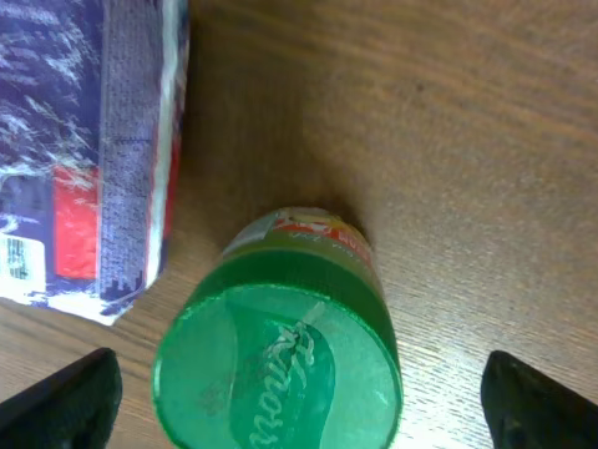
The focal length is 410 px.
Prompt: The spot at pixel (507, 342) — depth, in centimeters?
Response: About 18.0 cm from the camera.

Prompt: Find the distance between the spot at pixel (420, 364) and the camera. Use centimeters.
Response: Roughly 18.7 cm from the viewpoint.

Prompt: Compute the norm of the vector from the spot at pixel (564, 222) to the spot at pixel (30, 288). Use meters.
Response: ~0.201 m

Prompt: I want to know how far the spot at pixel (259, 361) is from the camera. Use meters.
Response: That's 0.094 m.

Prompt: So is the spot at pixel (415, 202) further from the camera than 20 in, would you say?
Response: No.

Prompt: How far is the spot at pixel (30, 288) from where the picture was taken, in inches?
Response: Looks like 5.3 in.

